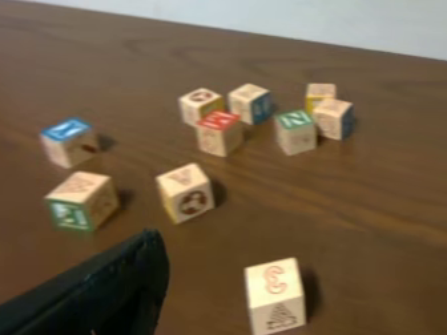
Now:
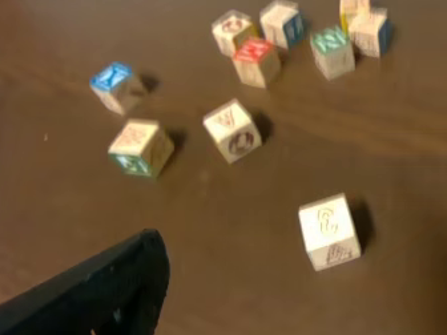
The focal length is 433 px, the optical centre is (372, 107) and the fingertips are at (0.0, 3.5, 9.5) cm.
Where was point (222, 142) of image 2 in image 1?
[174, 198]
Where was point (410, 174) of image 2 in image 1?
[362, 248]
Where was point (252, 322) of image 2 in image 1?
out of view
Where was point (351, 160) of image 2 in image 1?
[303, 231]
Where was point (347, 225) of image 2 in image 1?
[296, 285]
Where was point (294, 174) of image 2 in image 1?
[243, 240]
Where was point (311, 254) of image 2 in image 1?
[254, 313]
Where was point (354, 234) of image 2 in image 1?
[303, 295]
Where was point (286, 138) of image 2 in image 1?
[239, 205]
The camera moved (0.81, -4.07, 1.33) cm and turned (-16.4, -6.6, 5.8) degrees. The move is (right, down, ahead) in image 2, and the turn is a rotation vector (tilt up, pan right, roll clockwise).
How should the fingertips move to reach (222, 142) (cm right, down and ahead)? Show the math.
In image 1: (174, 198)
Lens distortion: small
Without the rotation = (174, 198) rotated by (16.4, 6.6, -5.8) degrees = (239, 87)
Shift in y = 87 - 142 = -55 px
Pixels from centre = 87 - 107 = -20 px
Depth = (focal length * move down - pixels from centre * move ahead) / shift = (433 * (-4.07) - (-20) * 1.33) / (-55) = (-1762.31 - (-26.6)) / (-55) = -1735.71 / (-55) = 31.6 cm
Right of the camera = (x - centre x) * depth / focal length = (222 - 372) * 31.6 / 433 = -10.9 cm
Down from the camera = (y - centre y) * depth / focal length = (142 - 107) * 31.6 / 433 = 2.6 cm
From the fingertips = (right, down, depth) - fingertips = (-10.9, 2.6, 31.6) - (0.0, 3.5, 9.5) = (-10.9, -0.9, 22.1) cm
Between the fingers? no
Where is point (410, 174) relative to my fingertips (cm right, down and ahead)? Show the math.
In image 1: (362, 248)
Lens distortion: small
Without the rotation = (362, 248) rotated by (16.4, 6.6, -5.8) degrees = (419, 118)
Shift in y = 118 - 174 = -56 px
Pixels from centre = 118 - 107 = 11 px
Depth = (focal length * move down - pixels from centre * move ahead) / shift = (433 * (-4.07) - 11 * 1.33) / (-56) = (-1762.31 - 14.63) / (-56) = -1776.94 / (-56) = 31.7 cm
Right of the camera = (x - centre x) * depth / focal length = (410 - 372) * 31.7 / 433 = 2.8 cm
Down from the camera = (y - centre y) * depth / focal length = (174 - 107) * 31.7 / 433 = 4.9 cm
From the fingertips = (right, down, depth) - fingertips = (2.8, 4.9, 31.7) - (0.0, 3.5, 9.5) = (2.8, 1.4, 22.2) cm
Between the fingers? no
